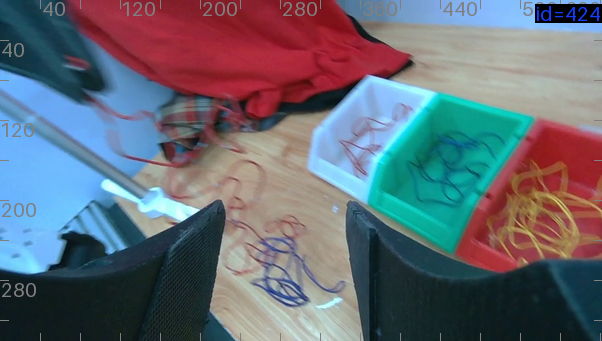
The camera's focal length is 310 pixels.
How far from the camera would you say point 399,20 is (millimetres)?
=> 706 millimetres.
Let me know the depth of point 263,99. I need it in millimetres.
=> 607 millimetres.
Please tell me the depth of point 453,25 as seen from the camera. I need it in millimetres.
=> 627 millimetres.
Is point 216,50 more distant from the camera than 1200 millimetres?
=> No.
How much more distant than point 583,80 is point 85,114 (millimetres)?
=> 194 millimetres.
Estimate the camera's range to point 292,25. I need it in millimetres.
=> 639 millimetres.
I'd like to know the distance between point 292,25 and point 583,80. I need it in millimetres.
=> 504 millimetres.
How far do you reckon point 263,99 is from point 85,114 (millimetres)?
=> 383 millimetres.
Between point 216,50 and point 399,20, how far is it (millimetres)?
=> 426 millimetres.
